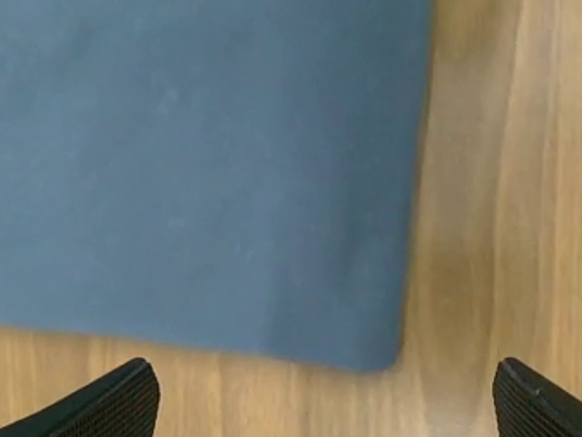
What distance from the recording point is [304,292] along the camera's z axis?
0.23m

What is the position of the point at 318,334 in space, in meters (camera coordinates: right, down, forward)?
(0.009, 0.039, 0.223)

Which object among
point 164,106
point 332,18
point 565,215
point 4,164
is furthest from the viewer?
point 4,164

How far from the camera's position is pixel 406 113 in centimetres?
21.5

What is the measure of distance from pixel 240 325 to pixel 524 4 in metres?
0.14

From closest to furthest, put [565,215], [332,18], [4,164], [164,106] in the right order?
[565,215], [332,18], [164,106], [4,164]

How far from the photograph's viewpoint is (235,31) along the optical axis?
23.6cm

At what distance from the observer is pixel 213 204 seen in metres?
0.24

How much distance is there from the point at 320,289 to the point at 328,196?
3.1cm

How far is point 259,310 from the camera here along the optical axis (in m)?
0.23

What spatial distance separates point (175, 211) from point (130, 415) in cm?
11.7

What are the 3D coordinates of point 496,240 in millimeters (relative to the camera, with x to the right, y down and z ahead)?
(64, 7, 206)

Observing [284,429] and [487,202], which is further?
[284,429]

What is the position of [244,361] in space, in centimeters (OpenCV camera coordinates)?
(-1.6, 5.0, 23.5)

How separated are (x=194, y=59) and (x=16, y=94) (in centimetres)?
7.3

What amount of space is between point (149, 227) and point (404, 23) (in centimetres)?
11.1

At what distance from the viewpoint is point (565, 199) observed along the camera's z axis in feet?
0.65

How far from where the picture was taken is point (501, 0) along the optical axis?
207 millimetres

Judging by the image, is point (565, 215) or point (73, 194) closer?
point (565, 215)

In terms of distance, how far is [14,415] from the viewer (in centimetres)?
26.9

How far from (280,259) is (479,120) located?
7.9cm

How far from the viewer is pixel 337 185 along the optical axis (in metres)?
0.22
